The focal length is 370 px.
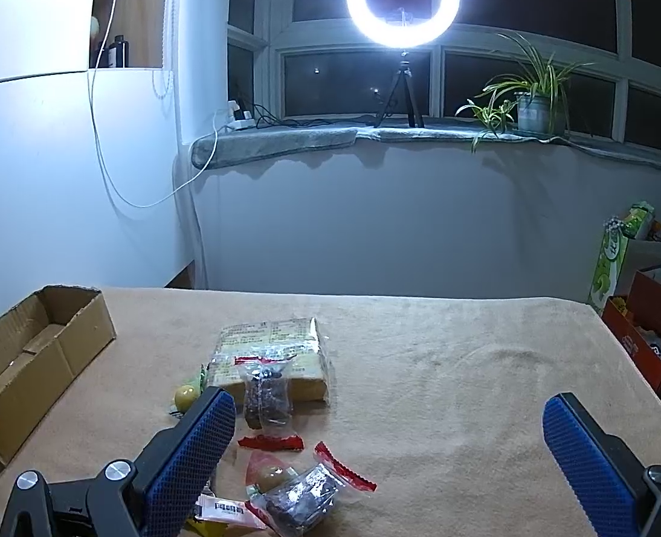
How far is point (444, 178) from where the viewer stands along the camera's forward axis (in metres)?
0.82

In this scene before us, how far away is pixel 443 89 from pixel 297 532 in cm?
161.9

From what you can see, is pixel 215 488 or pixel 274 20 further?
pixel 274 20

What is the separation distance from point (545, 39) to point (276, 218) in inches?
55.01

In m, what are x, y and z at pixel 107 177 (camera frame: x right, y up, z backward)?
(-0.459, 0.185, -0.642)

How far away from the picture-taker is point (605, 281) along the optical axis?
0.79 metres

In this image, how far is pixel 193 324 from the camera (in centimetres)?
46.2

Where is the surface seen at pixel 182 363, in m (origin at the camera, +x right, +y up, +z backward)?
(-0.170, -0.103, -0.389)

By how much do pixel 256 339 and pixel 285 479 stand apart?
15.2 centimetres

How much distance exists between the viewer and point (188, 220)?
3.113ft

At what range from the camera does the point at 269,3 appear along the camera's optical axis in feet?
4.35

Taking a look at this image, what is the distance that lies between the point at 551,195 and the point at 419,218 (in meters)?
0.34

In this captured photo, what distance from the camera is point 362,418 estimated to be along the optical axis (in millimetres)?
306

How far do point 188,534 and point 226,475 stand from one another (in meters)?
0.06

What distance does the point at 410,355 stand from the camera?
38.1cm

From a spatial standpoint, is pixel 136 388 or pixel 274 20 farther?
pixel 274 20

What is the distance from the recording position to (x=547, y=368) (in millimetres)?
330

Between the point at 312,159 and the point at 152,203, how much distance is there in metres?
0.40

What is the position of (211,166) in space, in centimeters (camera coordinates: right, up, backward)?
(-30.9, 26.0, -89.7)

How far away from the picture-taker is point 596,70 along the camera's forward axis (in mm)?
1197

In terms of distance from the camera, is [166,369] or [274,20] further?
[274,20]

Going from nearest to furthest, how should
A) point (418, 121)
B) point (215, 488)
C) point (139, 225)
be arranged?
1. point (215, 488)
2. point (139, 225)
3. point (418, 121)

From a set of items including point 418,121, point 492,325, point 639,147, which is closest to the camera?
point 492,325
